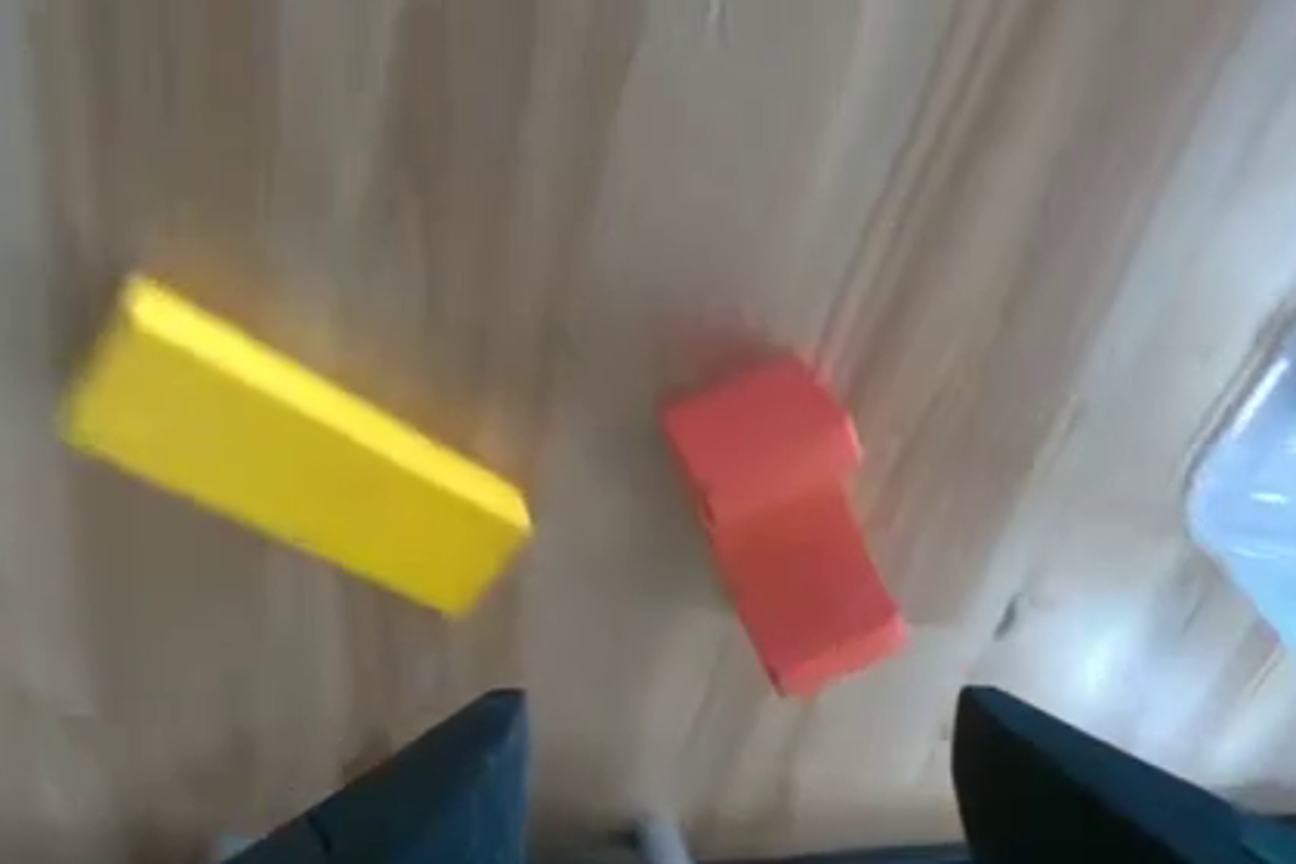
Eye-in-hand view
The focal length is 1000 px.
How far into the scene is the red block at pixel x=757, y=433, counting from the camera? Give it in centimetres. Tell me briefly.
Depth: 18.7cm.
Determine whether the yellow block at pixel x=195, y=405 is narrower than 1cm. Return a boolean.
False
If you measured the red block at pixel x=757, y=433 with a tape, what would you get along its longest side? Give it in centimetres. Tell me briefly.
6.3cm end to end.
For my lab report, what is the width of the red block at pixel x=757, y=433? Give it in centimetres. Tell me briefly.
roughly 2.8cm
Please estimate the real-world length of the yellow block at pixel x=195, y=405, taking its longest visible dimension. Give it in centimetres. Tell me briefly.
close to 7.6cm
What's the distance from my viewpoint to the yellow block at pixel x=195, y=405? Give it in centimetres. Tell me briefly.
Around 15.6cm.
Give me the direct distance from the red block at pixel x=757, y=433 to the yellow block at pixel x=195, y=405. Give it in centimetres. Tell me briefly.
approx 9.6cm
